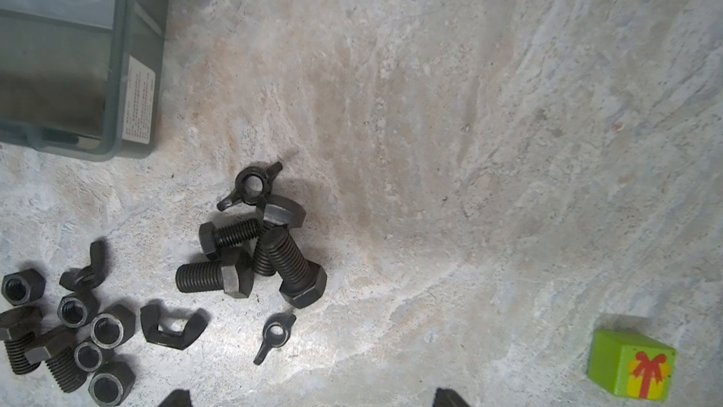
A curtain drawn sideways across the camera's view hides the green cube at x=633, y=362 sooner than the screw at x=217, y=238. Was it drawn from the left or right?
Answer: Right.
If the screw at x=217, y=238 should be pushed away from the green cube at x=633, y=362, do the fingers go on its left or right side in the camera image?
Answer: Right.
